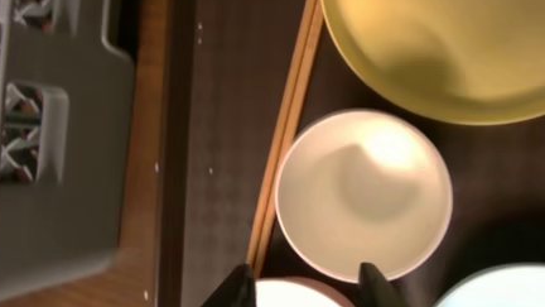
How far from the camera would you say the spot at [520, 101] is? Tell me briefly.
Somewhere near 23 centimetres.
What's the straight distance from the spot at [191, 85] over to the spot at [520, 101]? Tell me briefly.
Looks like 22 centimetres.
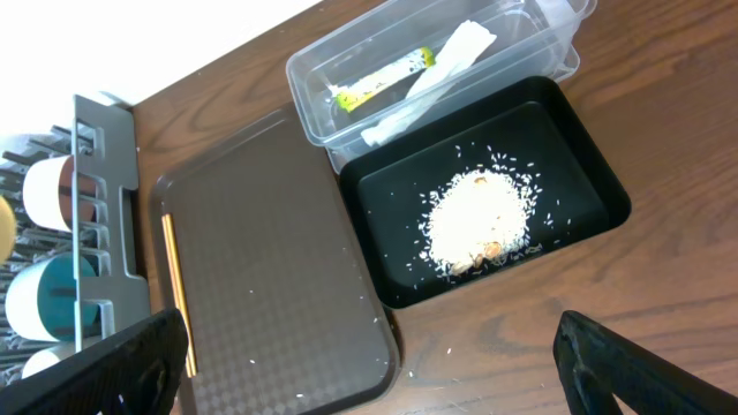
How far from the camera would you say the spot at [114, 185] is? Tell me briefly.
Somewhere near 58 centimetres.
What's the straight distance from the spot at [408, 330] over to the spot at [114, 185]? Tell me briefly.
Looks like 49 centimetres.
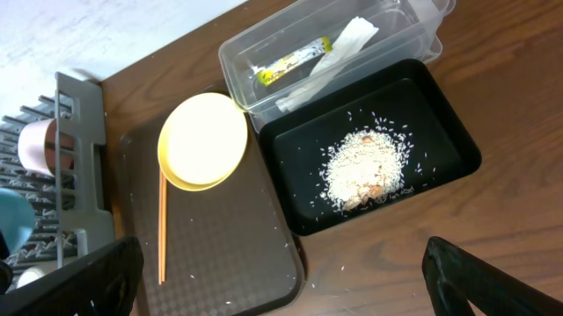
How far from the camera would you say the spot at [298, 147] is? Tell me briefly.
Somewhere near 47 centimetres.
What's the straight distance from the spot at [308, 173] over to the spot at [345, 271]? Tell me briefly.
Looks like 15 centimetres.
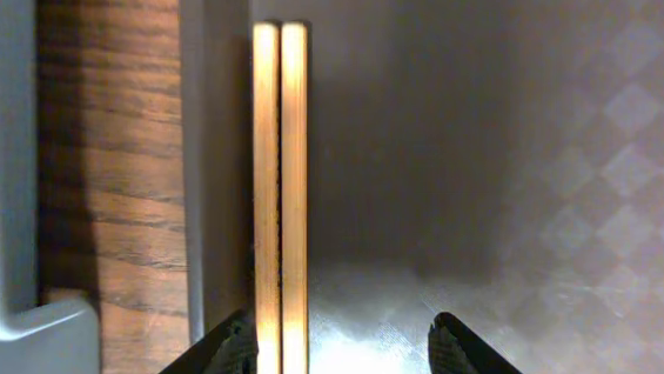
How far from the camera would you say the spot at [11, 137] is? Tell me briefly.
Somewhere near 9 centimetres.
What's the straight distance from the spot at [121, 167] over to the spot at [484, 11]? Tell me briefly.
Looks like 11 centimetres.
